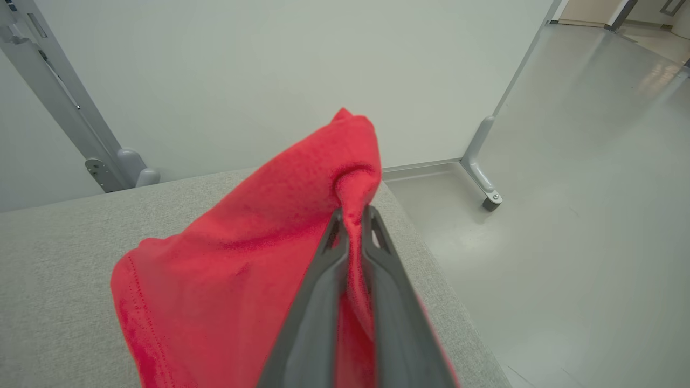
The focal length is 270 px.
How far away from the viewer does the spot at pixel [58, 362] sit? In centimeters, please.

19.4

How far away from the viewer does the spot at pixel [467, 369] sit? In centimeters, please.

24.3

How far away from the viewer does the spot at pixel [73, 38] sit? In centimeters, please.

36.6

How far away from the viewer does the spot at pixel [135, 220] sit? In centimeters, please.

28.9

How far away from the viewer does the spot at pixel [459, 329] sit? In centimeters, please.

26.6

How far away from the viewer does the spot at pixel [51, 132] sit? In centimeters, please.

44.0

